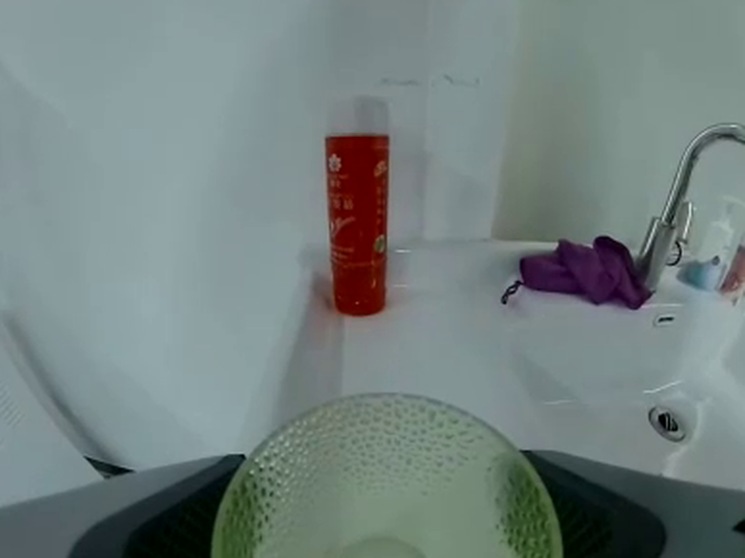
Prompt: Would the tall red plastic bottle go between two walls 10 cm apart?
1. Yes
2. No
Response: 1

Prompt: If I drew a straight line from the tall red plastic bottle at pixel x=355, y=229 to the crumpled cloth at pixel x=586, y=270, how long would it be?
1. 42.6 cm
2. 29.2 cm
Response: 2

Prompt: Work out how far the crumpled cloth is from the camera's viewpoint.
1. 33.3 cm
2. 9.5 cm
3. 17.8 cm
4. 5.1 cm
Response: 1

